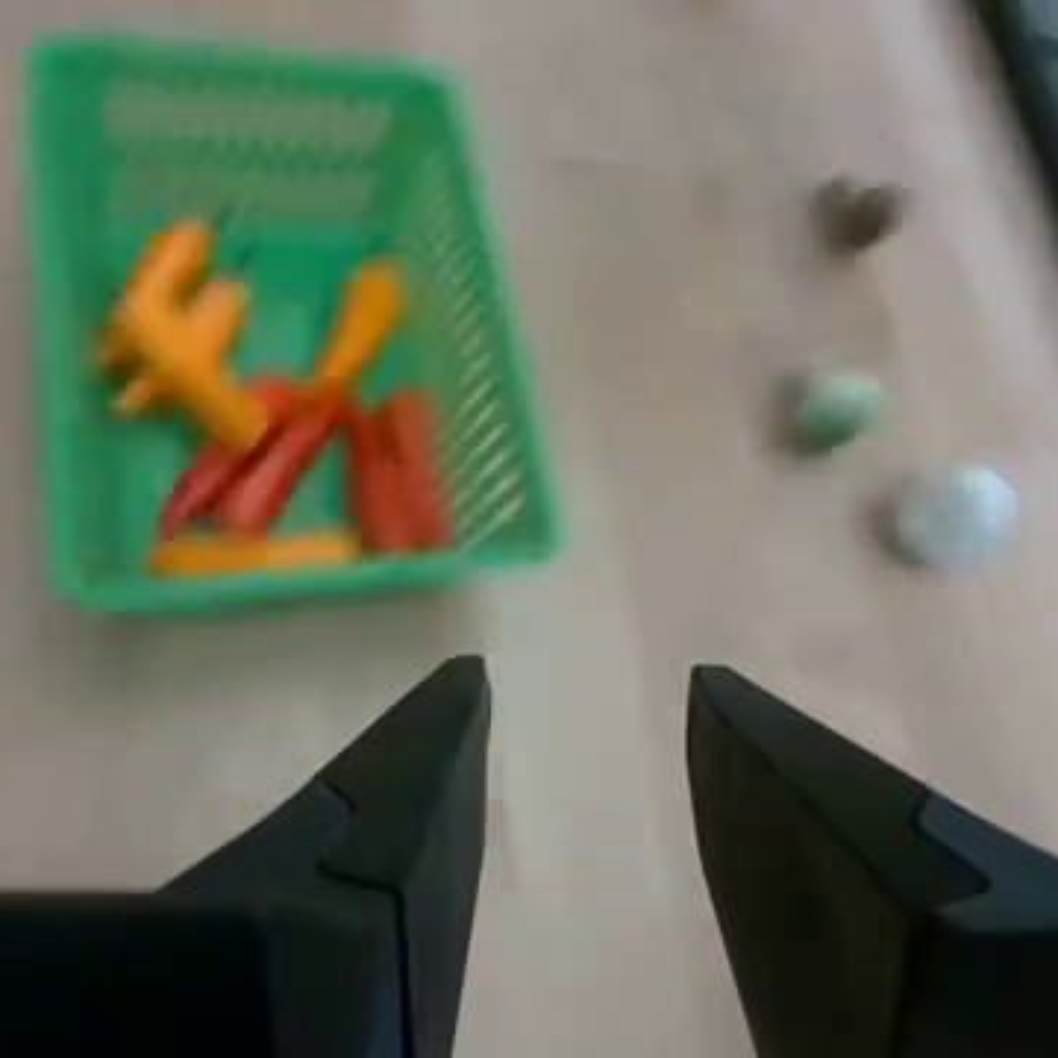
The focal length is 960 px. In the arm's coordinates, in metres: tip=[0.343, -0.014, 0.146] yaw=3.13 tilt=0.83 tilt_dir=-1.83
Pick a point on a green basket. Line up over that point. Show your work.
Green basket: at (298, 145)
Spot straight below the gripper: (391, 856)
Error right in the image: about -0.045 m
Error up in the image: about 0.191 m
Image right, in the arm's axes = (cos(yaw), sin(yaw)) = (cos(3.13), sin(3.13)) = (-1.000, 0.012)
Image up, in the arm's axes = (-sin(yaw), cos(yaw)) = (-0.012, -1.000)
Move = error right * image right + error up * image up = -0.045 * (-1.000, 0.012) + 0.191 * (-0.012, -1.000) = (0.043, -0.192) m
Target = tip + move = (0.343, -0.014) + (0.043, -0.192) = (0.386, -0.206) m
Length of the move = sqrt(0.043^2 + (-0.192)^2) = 0.197 m
Already lined up (within 0.02 m)? 0.197 >= 0.02, so no
